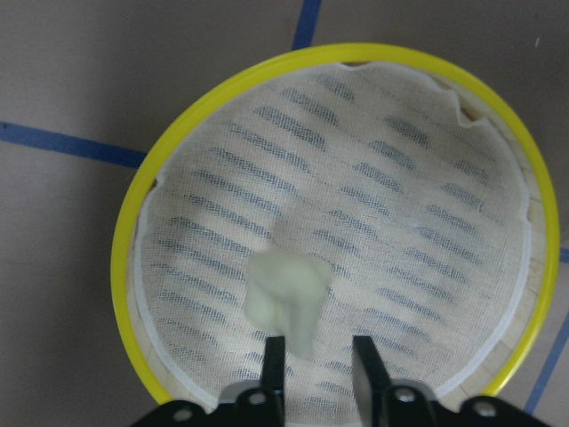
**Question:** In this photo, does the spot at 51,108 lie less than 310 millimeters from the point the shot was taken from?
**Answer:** yes

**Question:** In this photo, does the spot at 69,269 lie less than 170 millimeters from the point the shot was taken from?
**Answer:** no

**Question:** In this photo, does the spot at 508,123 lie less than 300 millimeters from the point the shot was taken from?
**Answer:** yes

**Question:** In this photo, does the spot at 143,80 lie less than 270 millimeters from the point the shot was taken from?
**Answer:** yes

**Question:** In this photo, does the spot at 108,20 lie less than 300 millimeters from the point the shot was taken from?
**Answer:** yes

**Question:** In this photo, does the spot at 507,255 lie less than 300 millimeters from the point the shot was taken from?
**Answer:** yes

